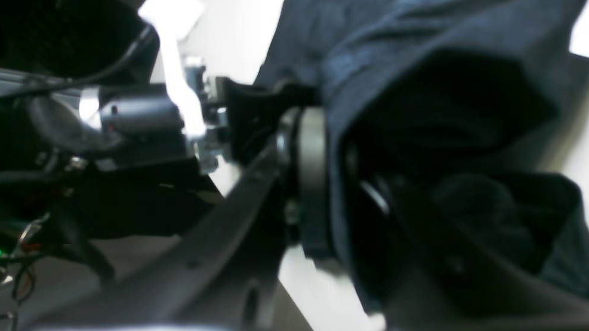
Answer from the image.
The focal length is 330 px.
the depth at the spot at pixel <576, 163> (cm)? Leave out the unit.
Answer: 19.0
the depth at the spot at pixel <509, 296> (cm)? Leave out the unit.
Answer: 4.8
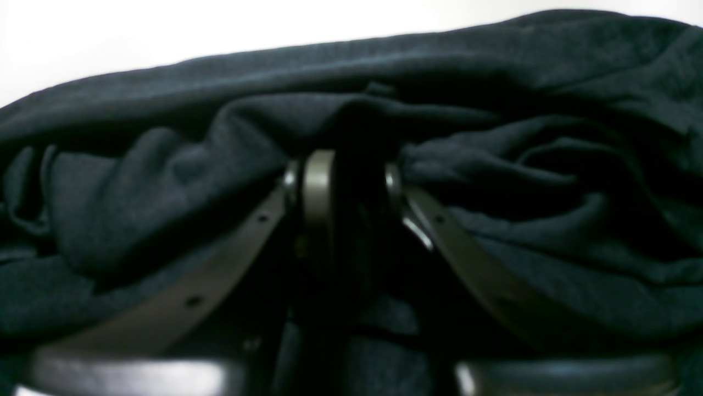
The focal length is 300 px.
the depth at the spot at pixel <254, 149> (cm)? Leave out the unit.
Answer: 11.7
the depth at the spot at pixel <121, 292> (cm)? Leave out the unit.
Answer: 11.9
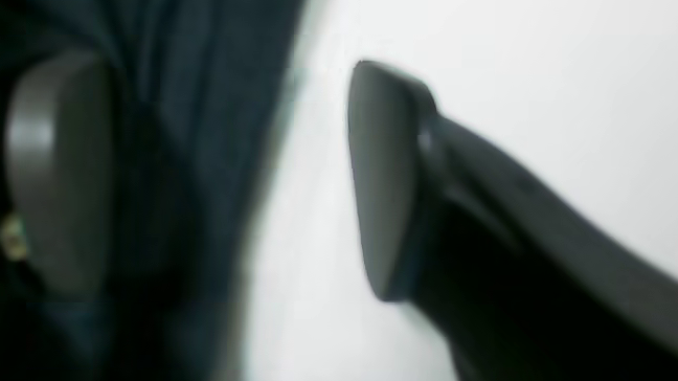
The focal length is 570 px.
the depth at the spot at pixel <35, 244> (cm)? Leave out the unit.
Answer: 7.8
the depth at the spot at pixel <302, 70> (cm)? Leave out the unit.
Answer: 11.8
